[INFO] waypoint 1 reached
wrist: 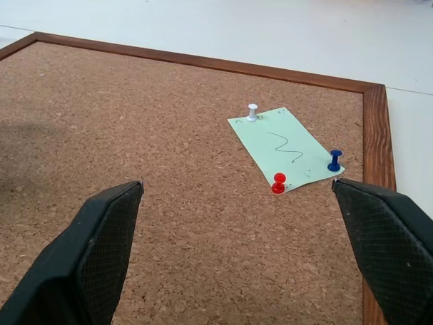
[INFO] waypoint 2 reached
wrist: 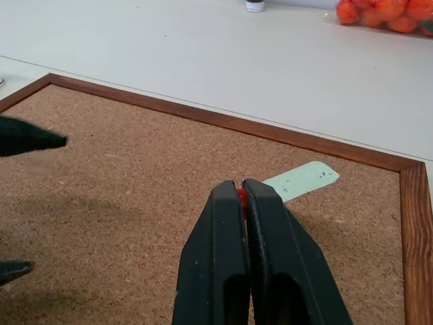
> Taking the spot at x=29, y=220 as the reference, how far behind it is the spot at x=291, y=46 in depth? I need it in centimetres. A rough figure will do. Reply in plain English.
The difference in camera distance, the spot at x=291, y=46 minus the spot at x=29, y=220, is 23 cm.
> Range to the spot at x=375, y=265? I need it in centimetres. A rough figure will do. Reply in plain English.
The spot at x=375, y=265 is at a depth of 16 cm.
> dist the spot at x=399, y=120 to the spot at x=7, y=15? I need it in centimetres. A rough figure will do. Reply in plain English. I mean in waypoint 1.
The straight-line distance between the spot at x=399, y=120 and the spot at x=7, y=15 is 54 cm.
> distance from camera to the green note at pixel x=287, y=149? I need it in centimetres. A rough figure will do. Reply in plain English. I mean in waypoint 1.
The green note at pixel x=287, y=149 is at a depth of 20 cm.
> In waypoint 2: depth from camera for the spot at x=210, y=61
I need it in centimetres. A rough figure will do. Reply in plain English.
The spot at x=210, y=61 is at a depth of 38 cm.
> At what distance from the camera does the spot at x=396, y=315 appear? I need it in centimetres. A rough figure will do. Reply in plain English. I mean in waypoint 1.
By my estimate, the spot at x=396, y=315 is 7 cm from the camera.
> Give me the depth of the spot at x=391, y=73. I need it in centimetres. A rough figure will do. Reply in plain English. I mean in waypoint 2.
The camera is separated from the spot at x=391, y=73 by 35 cm.
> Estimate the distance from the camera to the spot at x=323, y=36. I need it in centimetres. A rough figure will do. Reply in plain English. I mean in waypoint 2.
The spot at x=323, y=36 has a depth from the camera of 44 cm.
